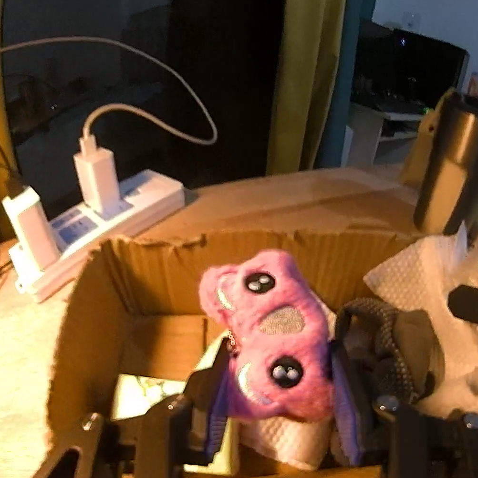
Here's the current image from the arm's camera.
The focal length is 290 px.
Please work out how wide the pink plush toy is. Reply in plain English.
In reality, the pink plush toy is 3.6 cm wide.
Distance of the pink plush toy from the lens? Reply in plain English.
From the viewpoint of this photo, the pink plush toy is 9.4 cm away.
